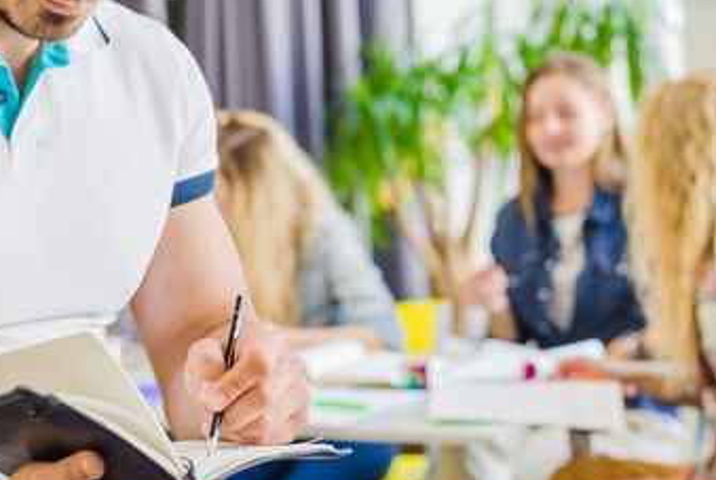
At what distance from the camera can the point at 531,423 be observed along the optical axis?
9.27ft

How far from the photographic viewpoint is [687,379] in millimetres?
2858

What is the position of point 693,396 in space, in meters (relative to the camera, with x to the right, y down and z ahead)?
(0.63, 0.29, 2.98)

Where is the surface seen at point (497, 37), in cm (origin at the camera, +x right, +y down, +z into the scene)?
(47, -69, 537)

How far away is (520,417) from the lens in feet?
9.34

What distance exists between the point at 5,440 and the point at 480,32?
14.4 ft

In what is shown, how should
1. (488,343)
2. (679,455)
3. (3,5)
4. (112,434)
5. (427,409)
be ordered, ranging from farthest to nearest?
(679,455), (488,343), (427,409), (3,5), (112,434)

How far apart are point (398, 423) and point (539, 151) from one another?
1.36 m

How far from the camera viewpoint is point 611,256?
13.0 feet

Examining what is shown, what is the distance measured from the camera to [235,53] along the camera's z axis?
18.6ft

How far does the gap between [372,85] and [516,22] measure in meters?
0.92

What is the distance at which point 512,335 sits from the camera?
13.4ft

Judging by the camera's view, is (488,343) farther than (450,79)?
No

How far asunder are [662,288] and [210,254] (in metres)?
1.29

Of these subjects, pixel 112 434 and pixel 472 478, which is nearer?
pixel 112 434

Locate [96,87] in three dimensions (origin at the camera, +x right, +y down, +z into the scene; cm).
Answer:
(-28, -16, 169)

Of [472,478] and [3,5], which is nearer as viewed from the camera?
[3,5]

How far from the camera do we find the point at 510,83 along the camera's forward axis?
5171 mm

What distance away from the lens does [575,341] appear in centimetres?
402

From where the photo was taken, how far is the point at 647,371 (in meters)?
3.02

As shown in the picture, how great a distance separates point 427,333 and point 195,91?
2.52 m

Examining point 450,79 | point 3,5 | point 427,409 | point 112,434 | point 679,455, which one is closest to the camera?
point 112,434

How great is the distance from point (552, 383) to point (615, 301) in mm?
1046
